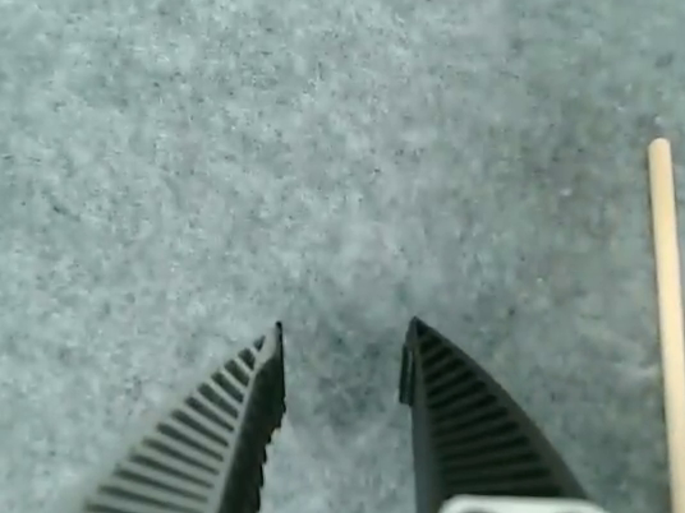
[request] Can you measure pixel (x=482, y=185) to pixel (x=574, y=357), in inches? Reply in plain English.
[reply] As the crow flies, pixel (x=482, y=185) to pixel (x=574, y=357) is 2 inches.
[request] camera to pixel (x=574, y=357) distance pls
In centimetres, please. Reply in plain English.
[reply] Pixel (x=574, y=357) is at a depth of 18 centimetres.
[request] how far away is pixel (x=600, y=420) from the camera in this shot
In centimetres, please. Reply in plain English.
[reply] Pixel (x=600, y=420) has a depth from the camera of 17 centimetres.
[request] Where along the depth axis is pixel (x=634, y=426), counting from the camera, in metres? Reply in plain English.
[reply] The depth of pixel (x=634, y=426) is 0.17 metres.
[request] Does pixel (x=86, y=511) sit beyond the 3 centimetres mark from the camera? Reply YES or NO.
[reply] YES
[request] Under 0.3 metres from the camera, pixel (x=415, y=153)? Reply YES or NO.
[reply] YES
